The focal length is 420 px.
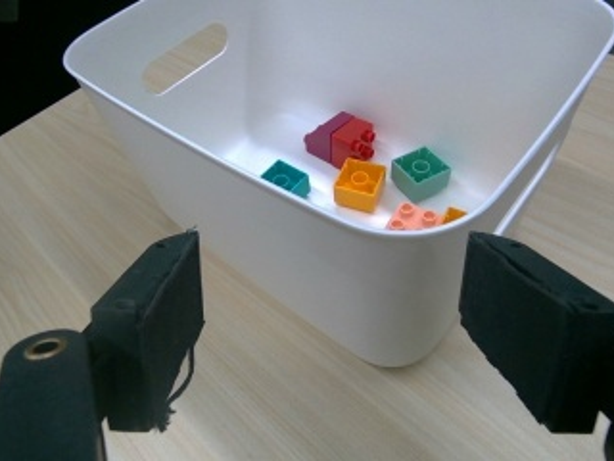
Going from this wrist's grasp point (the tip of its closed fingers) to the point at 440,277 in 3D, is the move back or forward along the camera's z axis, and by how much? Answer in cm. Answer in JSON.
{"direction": "forward", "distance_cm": 4.5}

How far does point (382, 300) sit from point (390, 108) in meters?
0.20

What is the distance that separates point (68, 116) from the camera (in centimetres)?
47.0

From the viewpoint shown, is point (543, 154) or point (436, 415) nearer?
point (543, 154)

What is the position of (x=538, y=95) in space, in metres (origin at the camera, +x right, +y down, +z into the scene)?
(0.132, -0.077, 0.241)

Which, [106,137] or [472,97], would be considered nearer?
[472,97]

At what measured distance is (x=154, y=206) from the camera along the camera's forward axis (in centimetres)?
36.3

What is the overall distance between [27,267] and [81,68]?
18.5cm

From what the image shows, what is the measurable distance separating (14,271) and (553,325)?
39.1 cm

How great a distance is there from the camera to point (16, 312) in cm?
31.2

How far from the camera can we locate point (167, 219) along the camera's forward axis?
0.35 metres

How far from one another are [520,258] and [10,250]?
40.3 centimetres

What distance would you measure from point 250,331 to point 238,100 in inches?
8.05

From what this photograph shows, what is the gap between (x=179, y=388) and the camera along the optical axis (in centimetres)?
25.7

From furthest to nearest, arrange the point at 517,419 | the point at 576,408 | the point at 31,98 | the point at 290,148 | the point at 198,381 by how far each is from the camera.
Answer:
the point at 31,98, the point at 290,148, the point at 198,381, the point at 517,419, the point at 576,408

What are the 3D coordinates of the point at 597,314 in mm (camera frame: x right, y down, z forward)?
(45, 13, 66)

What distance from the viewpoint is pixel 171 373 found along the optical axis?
7.7 cm

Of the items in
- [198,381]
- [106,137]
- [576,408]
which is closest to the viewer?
[576,408]

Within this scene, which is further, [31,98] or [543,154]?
[31,98]

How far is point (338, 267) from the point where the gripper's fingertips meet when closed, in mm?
56

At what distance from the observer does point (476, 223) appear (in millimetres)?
123

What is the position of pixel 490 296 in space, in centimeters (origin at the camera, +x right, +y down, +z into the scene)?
(3.8, 1.4, 8.7)

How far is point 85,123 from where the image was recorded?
17.90 inches

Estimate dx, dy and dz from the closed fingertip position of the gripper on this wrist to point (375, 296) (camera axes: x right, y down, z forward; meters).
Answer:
(0.022, 0.021, 0.059)

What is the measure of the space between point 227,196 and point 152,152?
2.38 inches

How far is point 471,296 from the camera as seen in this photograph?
0.309 feet

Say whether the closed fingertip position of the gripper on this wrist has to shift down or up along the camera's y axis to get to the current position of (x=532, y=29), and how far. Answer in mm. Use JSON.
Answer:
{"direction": "up", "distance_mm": 114}
